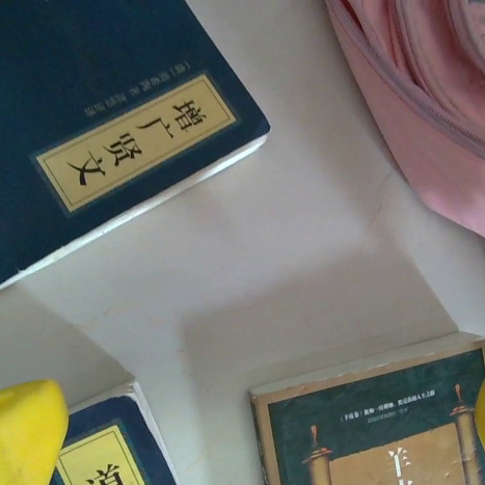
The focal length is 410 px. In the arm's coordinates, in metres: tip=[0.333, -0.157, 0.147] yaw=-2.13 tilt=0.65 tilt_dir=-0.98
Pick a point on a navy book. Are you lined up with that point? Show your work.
Navy book: at (113, 457)
Where the gripper would land if it went straight down: (199, 342)
Offset right in the image ≈ -0.041 m
Offset up in the image ≈ -0.050 m
Image right, in the arm's axes = (cos(yaw), sin(yaw)) = (cos(-2.13), sin(-2.13)) = (-0.531, -0.848)
Image up, in the arm's axes = (-sin(yaw), cos(yaw)) = (0.848, -0.531)
Move = offset right × image right + offset up × image up = -0.041 × (-0.531, -0.848) + (-0.050) × (0.848, -0.531) = (-0.021, 0.061) m
Target = tip + move = (0.333, -0.157) + (-0.021, 0.061) = (0.312, -0.096) m
Length of the move = √((-0.021)² + 0.061²) = 0.065 m
Lined up (within 0.02 m)? 0.065 ≥ 0.02, so no
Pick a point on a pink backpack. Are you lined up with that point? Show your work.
Pink backpack: at (478, 87)
Where the gripper would land if it went straight down: (199, 342)
Offset right in the image ≈ 0.152 m
Offset up in the image ≈ 0.141 m
Image right, in the arm's axes = (cos(yaw), sin(yaw)) = (cos(-2.13), sin(-2.13)) = (-0.531, -0.848)
Image up, in the arm's axes = (-sin(yaw), cos(yaw)) = (0.848, -0.531)
Move = offset right × image right + offset up × image up = 0.152 × (-0.531, -0.848) + 0.141 × (0.848, -0.531) = (0.039, -0.204) m
Target = tip + move = (0.333, -0.157) + (0.039, -0.204) = (0.372, -0.361) m
Length of the move = √(0.039² + (-0.204)²) = 0.208 m
Lined up (within 0.02 m)? 0.208 ≥ 0.02, so no
